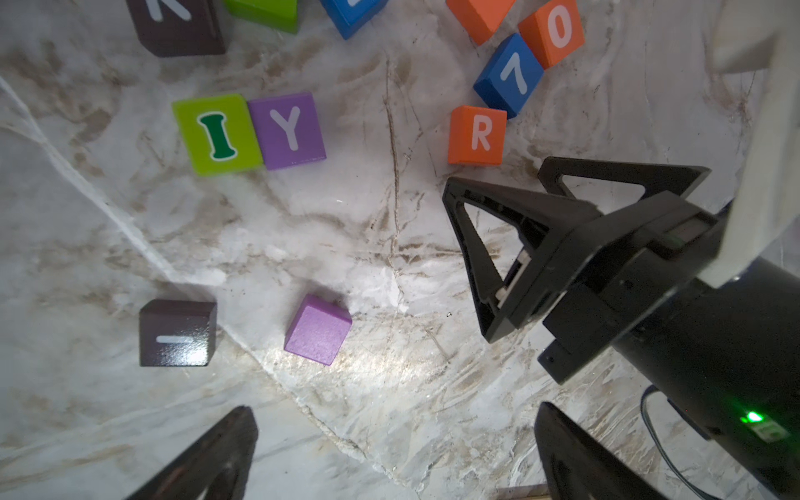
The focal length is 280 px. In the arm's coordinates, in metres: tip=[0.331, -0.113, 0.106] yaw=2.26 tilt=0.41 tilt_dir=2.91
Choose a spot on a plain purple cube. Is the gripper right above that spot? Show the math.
Plain purple cube: at (318, 330)
Where the gripper would land: (352, 319)
Error right in the image: about -0.020 m
Error up in the image: about -0.003 m
Image right, in the arm's axes = (cos(yaw), sin(yaw)) = (cos(2.26), sin(2.26)) = (-0.636, 0.772)
Image up, in the arm's axes = (-sin(yaw), cos(yaw)) = (-0.772, -0.636)
Move = error right * image right + error up * image up = -0.020 * (-0.636, 0.772) + (-0.003) * (-0.772, -0.636) = (0.015, -0.014) m
New position = tip + move = (0.331, -0.113) + (0.015, -0.014) = (0.346, -0.127) m
Length of the move = sqrt(0.015^2 + (-0.014)^2) = 0.021 m
Lined up (within 0.02 m)? 0.021 >= 0.02, so no
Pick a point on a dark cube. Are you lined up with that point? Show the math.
Dark cube: at (177, 333)
Where the gripper would land: (352, 319)
Error right in the image: about -0.088 m
Error up in the image: about 0.006 m (measured parallel to the ground, though from here the point appears below the landing spot)
Image right, in the arm's axes = (cos(yaw), sin(yaw)) = (cos(2.26), sin(2.26)) = (-0.636, 0.772)
Image up, in the arm's axes = (-sin(yaw), cos(yaw)) = (-0.772, -0.636)
Move = error right * image right + error up * image up = -0.088 * (-0.636, 0.772) + 0.006 * (-0.772, -0.636) = (0.051, -0.072) m
New position = tip + move = (0.331, -0.113) + (0.051, -0.072) = (0.382, -0.185) m
Length of the move = sqrt(0.051^2 + (-0.072)^2) = 0.088 m
Lined up (within 0.02 m)? 0.088 >= 0.02, so no
